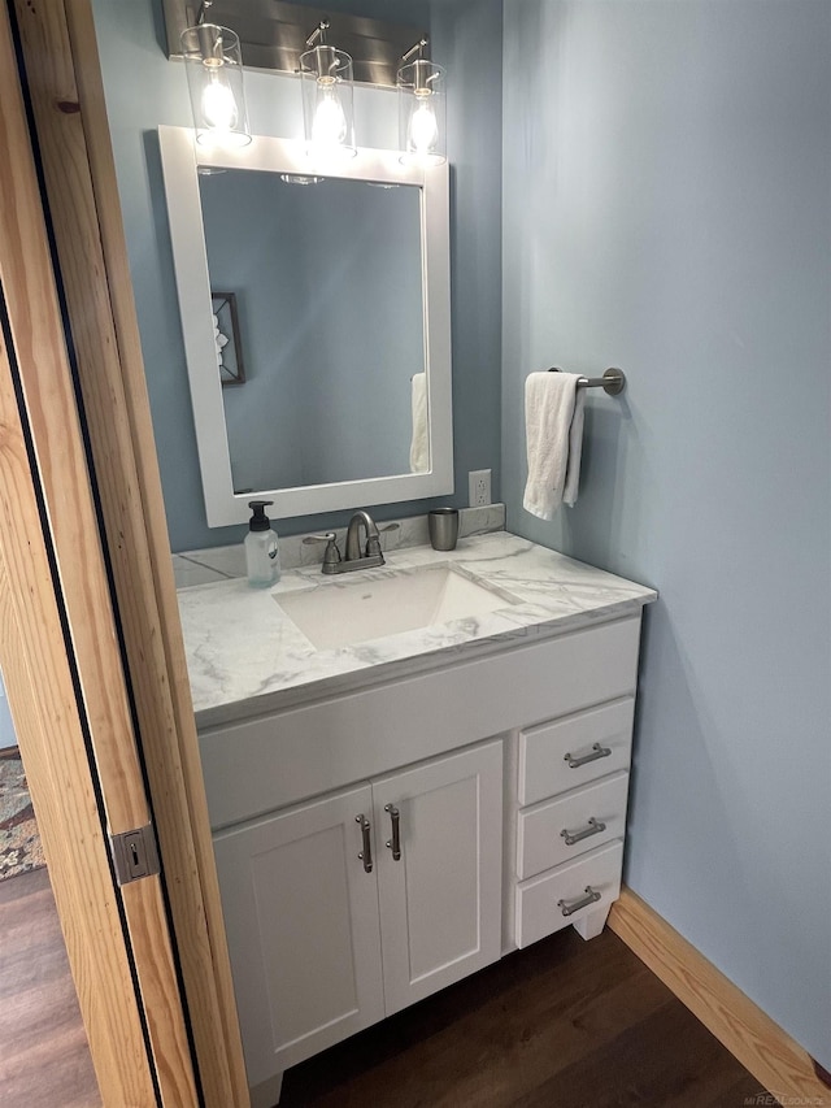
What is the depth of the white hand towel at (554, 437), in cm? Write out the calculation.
Edge pixels: (556, 371), (547, 521)
Actual size ~ 32.4 cm
Size in the image = sqrt((556 - 547)**2 + (521 - 371)**2) = 150 px
Focal length ~ 670 px
Distance from the camera = focal length * actual size / size in the image = 670 * 32.4 / 150 = 144.7 cm
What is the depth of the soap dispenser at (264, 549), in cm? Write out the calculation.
Edge pixels: (256, 499), (265, 588)
Actual size ~ 19.5 cm
Size in the image = sqrt((265 - 256)**2 + (588 - 499)**2) = 89 px
Distance from the camera = focal length * actual size / size in the image = 670 * 19.5 / 89 = 146.8 cm
